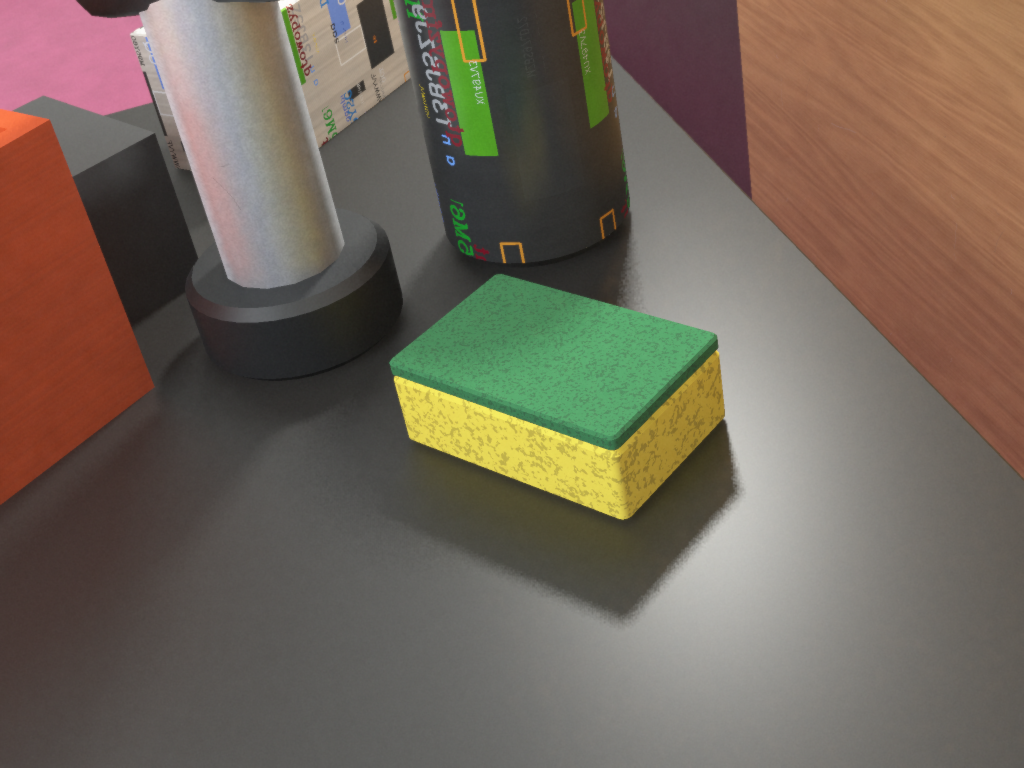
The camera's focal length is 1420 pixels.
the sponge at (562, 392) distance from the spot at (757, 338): 10.4 cm
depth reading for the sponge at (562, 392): 46.6 cm
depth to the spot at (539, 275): 59.6 cm
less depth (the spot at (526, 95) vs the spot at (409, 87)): The spot at (526, 95)
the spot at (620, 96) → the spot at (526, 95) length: 18.2 cm
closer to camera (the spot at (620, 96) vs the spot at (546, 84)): The spot at (546, 84)
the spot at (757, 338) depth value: 53.4 cm
